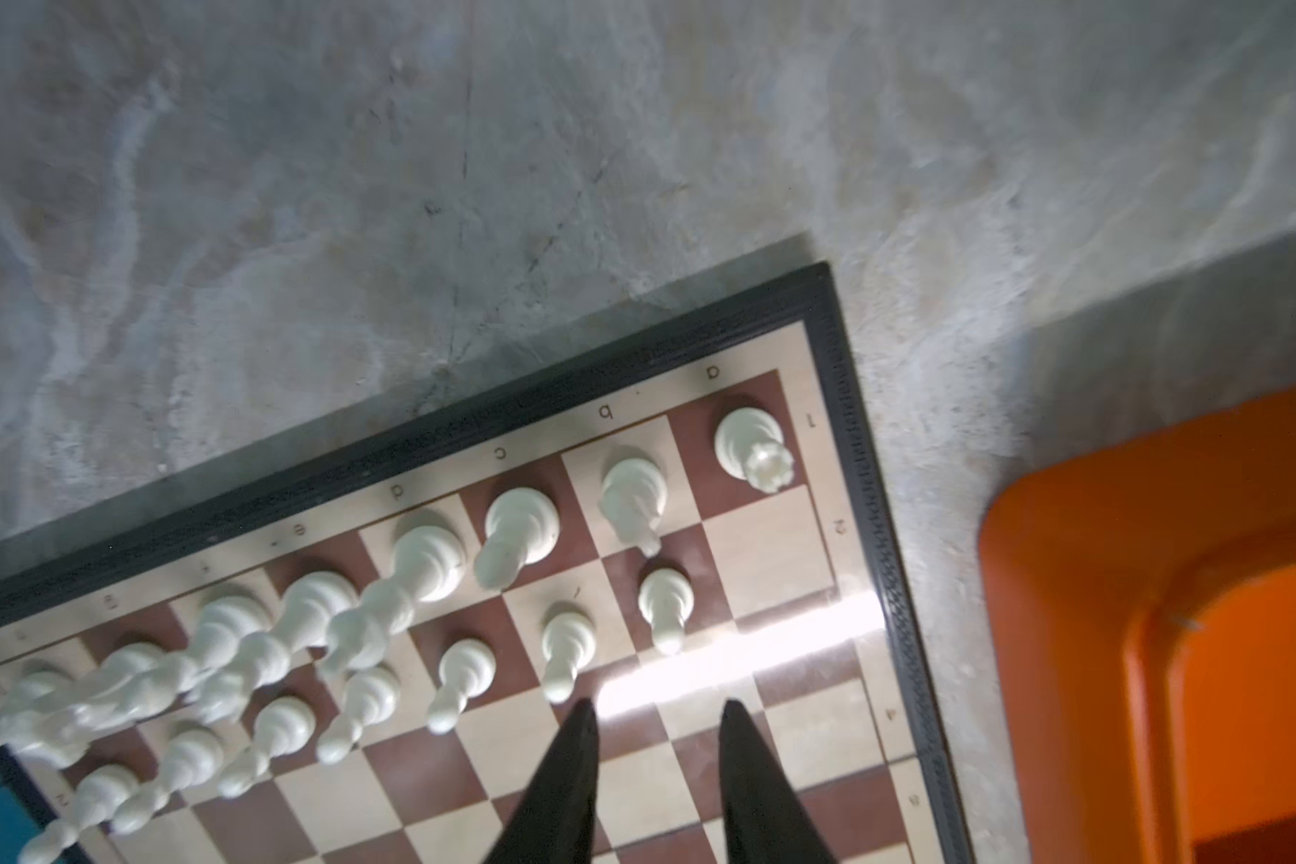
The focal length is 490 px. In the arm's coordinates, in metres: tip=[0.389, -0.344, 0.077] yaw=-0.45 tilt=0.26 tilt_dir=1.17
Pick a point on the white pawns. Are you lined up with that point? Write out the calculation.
White pawns: pixel (664, 605)
Where the gripper would land: (653, 622)
Offset right in the picture ~ 0.003 m
Offset up in the picture ~ 0.000 m
Picture right, in the arm's axes = (cos(yaw), sin(yaw)) = (cos(-0.45), sin(-0.45)) = (0.900, -0.435)
Picture up, in the arm's axes = (-sin(yaw), cos(yaw)) = (0.435, 0.900)
Move = offset right * picture right + offset up * picture up = 0.003 * (0.900, -0.435) + 0.000 * (0.435, 0.900) = (0.003, -0.001) m
New position = tip + move = (0.389, -0.344) + (0.003, -0.001) = (0.392, -0.345) m
Distance to move = sqrt(0.003**2 + (-0.001)**2) = 0.003 m
Lined up (within 0.02 m)? 0.003 < 0.02, so yes
